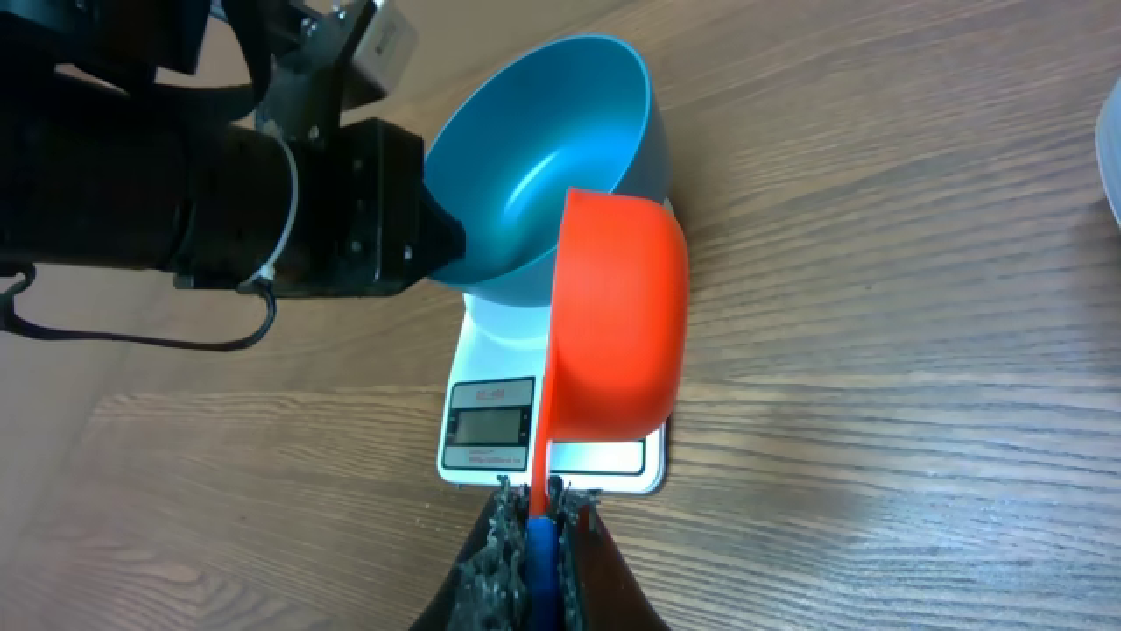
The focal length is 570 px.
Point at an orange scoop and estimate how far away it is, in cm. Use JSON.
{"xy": [613, 316], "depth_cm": 11.4}
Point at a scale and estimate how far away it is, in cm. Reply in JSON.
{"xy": [605, 460], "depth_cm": 29.8}
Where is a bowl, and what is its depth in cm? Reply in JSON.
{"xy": [545, 160], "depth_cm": 37.8}
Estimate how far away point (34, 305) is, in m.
0.764
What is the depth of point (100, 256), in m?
0.169
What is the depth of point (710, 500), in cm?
27.6
